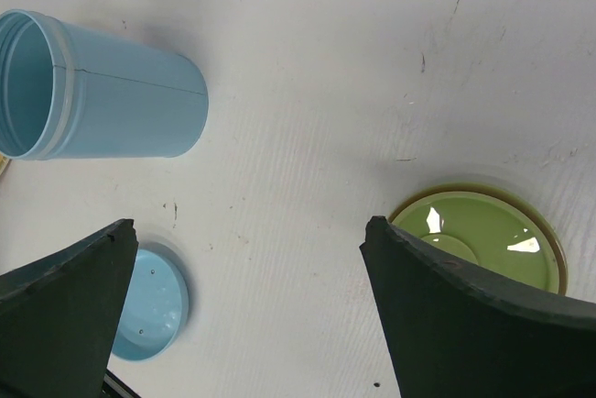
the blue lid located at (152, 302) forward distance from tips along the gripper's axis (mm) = 88
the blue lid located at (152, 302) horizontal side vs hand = left
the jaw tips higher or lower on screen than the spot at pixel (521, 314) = higher
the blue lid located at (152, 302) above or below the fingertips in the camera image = below
